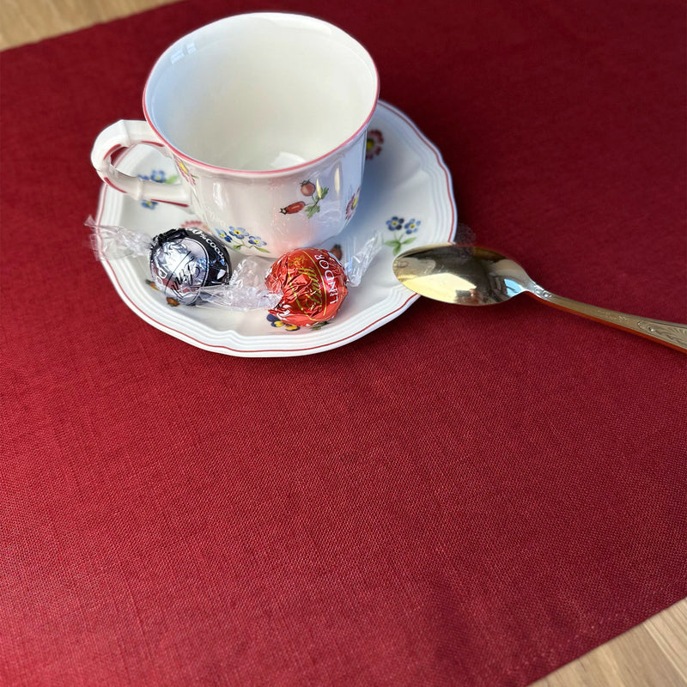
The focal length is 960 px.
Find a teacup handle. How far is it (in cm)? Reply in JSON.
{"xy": [127, 181], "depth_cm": 36.0}
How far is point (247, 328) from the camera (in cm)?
35.1
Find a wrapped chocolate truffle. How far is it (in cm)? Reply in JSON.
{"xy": [168, 258], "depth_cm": 34.7}
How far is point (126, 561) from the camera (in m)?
0.318
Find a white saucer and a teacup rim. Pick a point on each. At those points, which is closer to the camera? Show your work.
White saucer: pixel (379, 210), depth ≈ 38.4 cm
Teacup rim: pixel (261, 172), depth ≈ 31.8 cm
Depths: 31.8 < 38.4
Closer to the camera: teacup rim
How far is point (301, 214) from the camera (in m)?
0.343
